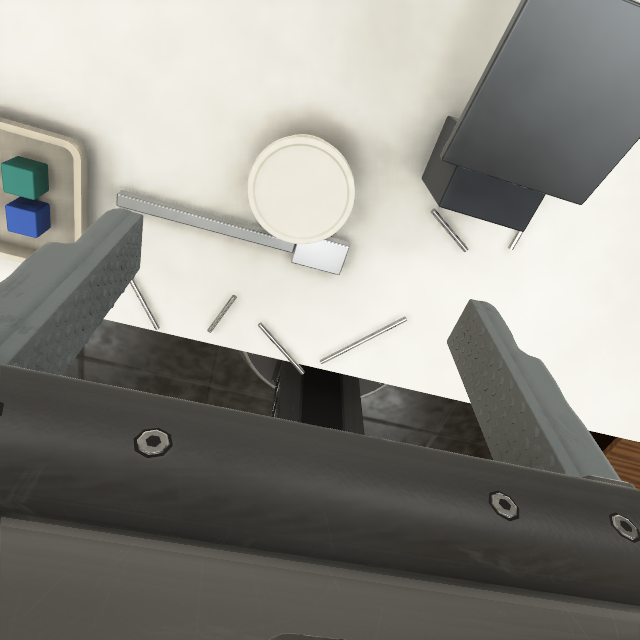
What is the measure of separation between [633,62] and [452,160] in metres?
0.116

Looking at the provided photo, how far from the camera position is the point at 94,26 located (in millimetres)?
365

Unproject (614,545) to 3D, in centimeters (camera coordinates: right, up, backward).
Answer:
(4.3, -3.3, -6.5)

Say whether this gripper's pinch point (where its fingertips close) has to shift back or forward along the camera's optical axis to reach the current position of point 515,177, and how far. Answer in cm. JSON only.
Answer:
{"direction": "forward", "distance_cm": 17.9}

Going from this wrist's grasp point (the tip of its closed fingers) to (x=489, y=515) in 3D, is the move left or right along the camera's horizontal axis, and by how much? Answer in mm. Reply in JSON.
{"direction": "right", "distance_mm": 28}

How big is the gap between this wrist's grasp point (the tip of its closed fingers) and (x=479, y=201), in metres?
0.264

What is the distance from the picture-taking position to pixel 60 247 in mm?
109

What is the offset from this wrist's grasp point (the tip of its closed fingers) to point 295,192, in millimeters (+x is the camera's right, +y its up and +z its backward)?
(-17, 99, -235)

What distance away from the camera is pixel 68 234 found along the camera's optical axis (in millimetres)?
464

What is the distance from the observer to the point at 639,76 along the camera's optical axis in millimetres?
275

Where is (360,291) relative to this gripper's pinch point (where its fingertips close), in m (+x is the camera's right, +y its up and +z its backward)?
(0.050, 0.020, -0.352)

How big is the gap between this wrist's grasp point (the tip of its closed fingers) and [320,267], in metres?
0.324

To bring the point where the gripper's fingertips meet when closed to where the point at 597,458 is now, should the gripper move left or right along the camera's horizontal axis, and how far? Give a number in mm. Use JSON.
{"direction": "right", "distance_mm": 67}

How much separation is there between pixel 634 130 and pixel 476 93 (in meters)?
0.112

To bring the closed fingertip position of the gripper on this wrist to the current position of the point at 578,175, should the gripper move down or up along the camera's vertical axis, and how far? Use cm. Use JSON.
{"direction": "up", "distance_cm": 9.4}

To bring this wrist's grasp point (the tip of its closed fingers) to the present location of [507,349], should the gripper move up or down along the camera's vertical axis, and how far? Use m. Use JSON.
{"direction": "down", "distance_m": 0.021}

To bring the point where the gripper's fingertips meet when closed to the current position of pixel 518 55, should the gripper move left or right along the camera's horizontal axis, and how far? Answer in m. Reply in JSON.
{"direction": "right", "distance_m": 0.125}

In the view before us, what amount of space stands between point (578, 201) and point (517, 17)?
0.146 meters

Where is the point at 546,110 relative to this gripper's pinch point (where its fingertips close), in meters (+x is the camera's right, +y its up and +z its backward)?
(0.154, 0.126, -0.142)

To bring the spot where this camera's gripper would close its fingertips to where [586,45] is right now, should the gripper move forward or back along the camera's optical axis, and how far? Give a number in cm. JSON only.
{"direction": "forward", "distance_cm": 11.3}
